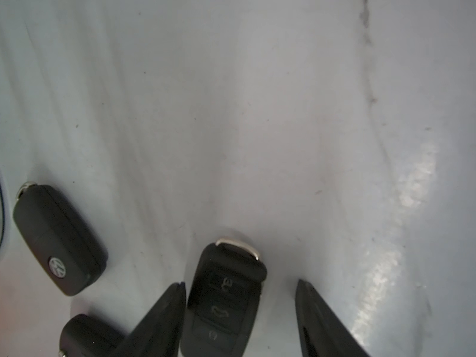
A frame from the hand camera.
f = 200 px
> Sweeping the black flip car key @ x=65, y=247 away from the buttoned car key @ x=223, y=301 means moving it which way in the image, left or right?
left
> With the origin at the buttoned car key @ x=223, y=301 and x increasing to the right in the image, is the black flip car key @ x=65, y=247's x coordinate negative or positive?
negative
